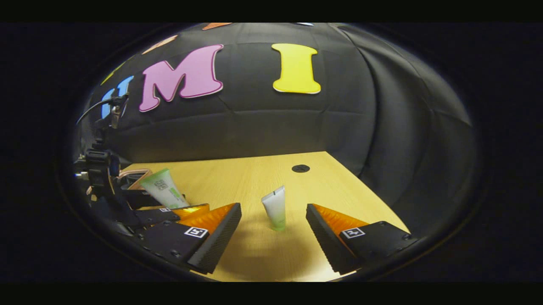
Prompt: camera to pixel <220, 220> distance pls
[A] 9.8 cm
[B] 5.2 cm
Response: A

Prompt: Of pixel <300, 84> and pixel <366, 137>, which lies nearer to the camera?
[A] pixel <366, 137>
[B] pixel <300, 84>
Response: B

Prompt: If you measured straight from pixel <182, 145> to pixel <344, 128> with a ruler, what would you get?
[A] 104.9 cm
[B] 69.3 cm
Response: B

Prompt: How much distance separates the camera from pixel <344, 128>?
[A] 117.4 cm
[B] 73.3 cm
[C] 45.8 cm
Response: C

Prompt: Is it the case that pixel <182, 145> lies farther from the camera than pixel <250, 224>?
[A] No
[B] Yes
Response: B

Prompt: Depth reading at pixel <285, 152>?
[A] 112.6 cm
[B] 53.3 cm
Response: B

